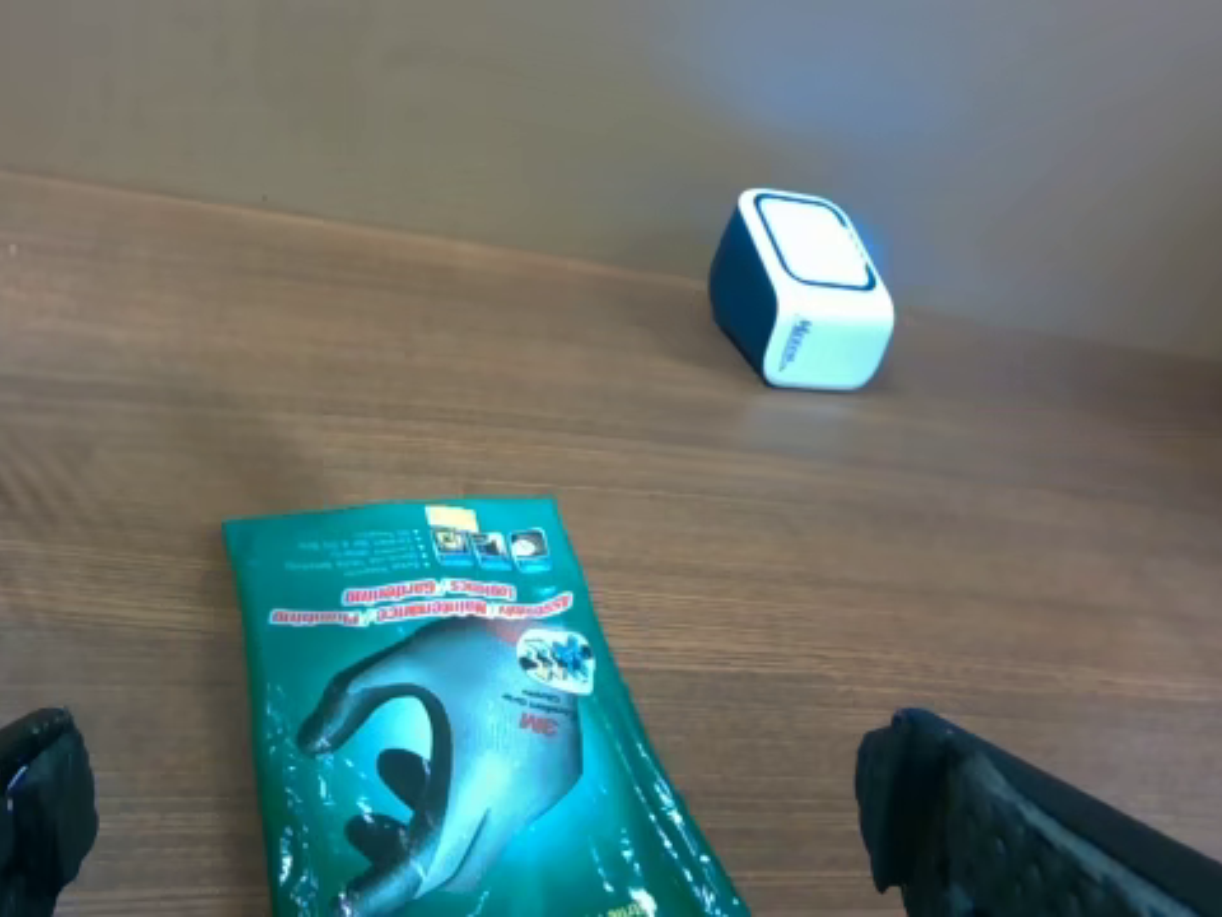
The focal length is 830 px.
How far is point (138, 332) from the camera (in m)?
0.43
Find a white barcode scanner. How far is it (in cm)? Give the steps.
Location: (795, 289)
Edge pixels: (711, 289), (884, 289)
Size in pixels = 884 - 711 = 173 px
True size: about 11.1 cm
Depth = focal length * true size / size in pixels = 830 * 11.1 / 173 = 53.3 cm
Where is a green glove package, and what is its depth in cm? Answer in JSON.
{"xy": [467, 793], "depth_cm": 24.6}
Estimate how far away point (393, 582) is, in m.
0.31
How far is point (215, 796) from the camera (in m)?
0.25
